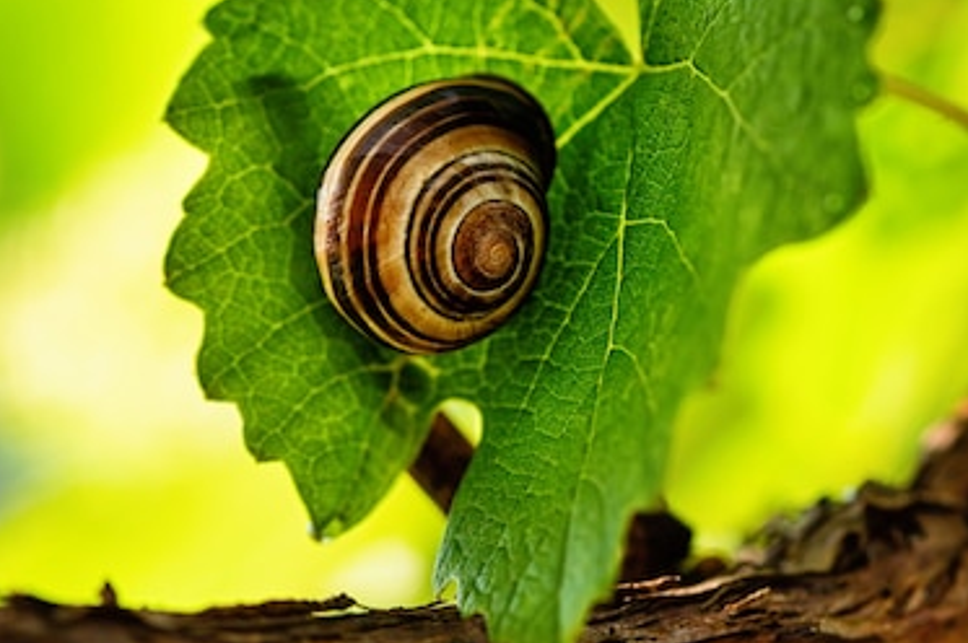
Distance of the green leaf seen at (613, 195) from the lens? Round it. About 24 cm
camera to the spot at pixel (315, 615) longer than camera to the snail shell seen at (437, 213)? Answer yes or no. No
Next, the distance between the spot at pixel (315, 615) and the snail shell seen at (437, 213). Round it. About 4 cm
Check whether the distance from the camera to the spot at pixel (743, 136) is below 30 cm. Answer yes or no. Yes
